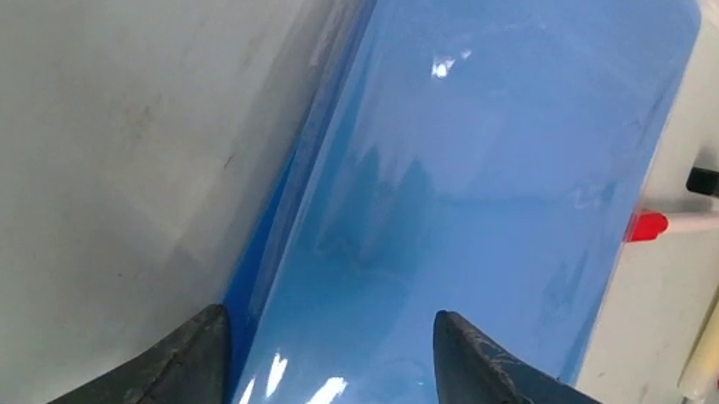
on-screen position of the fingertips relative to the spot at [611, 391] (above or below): above
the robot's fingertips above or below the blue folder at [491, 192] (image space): below
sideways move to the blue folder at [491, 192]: 5.6 cm to the right
